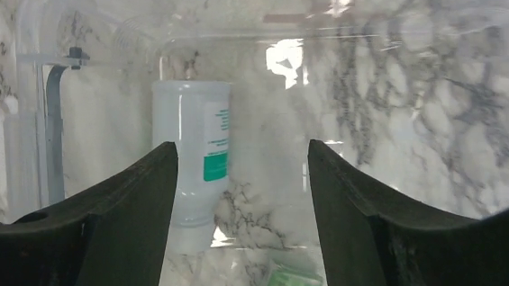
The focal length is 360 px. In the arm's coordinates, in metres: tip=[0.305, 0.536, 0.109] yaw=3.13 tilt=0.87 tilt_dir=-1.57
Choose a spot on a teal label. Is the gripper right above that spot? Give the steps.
Teal label: pixel (215, 167)
Where the gripper would land: (249, 130)
Gap right in the picture ≈ -0.018 m
Gap up in the picture ≈ -0.018 m
Picture right, in the arm's axes = (cos(yaw), sin(yaw)) = (cos(3.13), sin(3.13)) = (-1.000, 0.012)
Picture up, in the arm's axes = (-sin(yaw), cos(yaw)) = (-0.012, -1.000)
Move = gap right × picture right + gap up × picture up = -0.018 × (-1.000, 0.012) + (-0.018) × (-0.012, -1.000) = (0.018, 0.018) m
Target = tip + move = (0.305, 0.536) + (0.018, 0.018) = (0.323, 0.554) m
Distance to move = √(0.018² + 0.018²) = 0.025 m
Lined up (within 0.02 m)? 0.025 ≥ 0.02, so no
